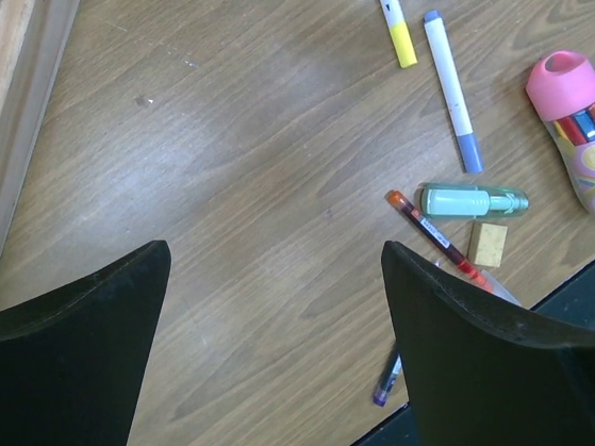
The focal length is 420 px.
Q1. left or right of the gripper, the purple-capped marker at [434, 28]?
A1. right

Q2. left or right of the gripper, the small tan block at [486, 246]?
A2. right

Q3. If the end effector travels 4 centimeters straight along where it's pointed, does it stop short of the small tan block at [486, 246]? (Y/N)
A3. Y

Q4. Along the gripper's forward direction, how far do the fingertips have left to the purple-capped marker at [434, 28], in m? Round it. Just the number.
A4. 0.20

